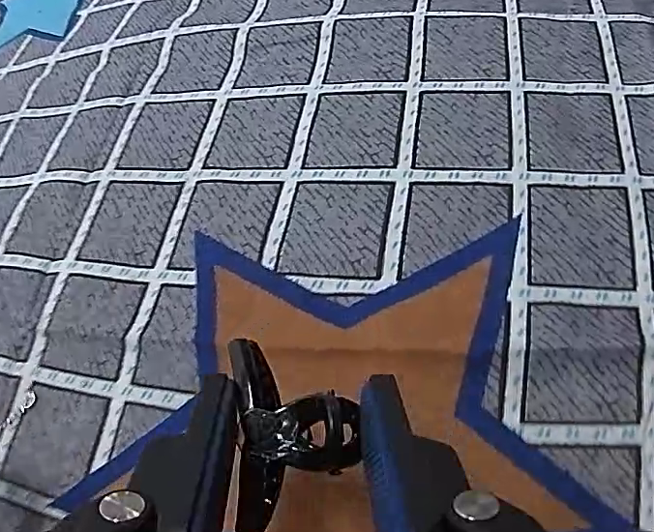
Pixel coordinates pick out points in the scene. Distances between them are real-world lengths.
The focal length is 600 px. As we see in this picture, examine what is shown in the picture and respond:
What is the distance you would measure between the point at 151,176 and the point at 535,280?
0.148m

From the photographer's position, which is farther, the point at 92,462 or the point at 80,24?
the point at 80,24

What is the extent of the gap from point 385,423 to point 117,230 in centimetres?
14.9

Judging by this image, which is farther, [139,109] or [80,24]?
[80,24]

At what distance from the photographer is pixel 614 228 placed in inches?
6.79

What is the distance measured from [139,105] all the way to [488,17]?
157 millimetres

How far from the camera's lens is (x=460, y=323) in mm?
169

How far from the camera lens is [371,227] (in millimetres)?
192

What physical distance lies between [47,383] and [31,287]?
43 millimetres

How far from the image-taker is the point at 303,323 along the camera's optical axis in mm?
180

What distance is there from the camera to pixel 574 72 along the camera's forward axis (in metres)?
0.207

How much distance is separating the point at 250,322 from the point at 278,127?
8.2 cm

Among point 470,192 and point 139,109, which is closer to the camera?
point 470,192

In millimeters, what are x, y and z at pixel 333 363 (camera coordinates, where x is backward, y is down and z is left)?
(-171, 28, -2)

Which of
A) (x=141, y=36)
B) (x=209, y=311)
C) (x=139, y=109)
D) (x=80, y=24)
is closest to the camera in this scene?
(x=209, y=311)

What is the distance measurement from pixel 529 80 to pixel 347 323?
4.60 inches

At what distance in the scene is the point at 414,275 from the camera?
18.0cm

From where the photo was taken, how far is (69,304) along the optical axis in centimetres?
20.1

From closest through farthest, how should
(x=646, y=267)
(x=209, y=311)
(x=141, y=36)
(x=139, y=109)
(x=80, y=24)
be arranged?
(x=646, y=267) → (x=209, y=311) → (x=139, y=109) → (x=141, y=36) → (x=80, y=24)

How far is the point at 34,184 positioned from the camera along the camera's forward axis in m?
0.239

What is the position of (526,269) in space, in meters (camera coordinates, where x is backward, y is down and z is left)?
(-0.173, 0.001, -0.060)

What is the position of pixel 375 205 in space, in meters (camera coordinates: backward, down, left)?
(-0.196, -0.020, -0.016)

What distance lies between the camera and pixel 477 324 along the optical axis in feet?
0.548
